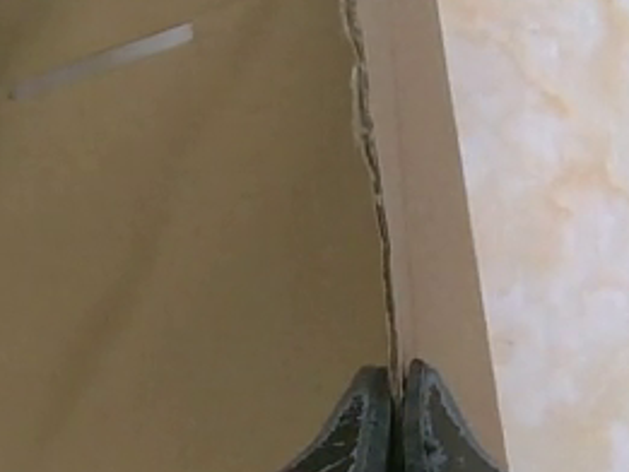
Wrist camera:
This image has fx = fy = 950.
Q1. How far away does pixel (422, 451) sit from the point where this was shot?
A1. Approximately 106 mm.

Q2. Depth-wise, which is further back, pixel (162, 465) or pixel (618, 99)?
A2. Pixel (618, 99).

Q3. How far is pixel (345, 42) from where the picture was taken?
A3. Approximately 204 mm.

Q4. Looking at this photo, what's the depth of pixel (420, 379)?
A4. Approximately 135 mm.

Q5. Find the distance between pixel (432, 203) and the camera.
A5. Approximately 168 mm.

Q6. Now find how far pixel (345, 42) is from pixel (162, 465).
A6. Approximately 100 mm.

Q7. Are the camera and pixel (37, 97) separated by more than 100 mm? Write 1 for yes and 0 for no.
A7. 1

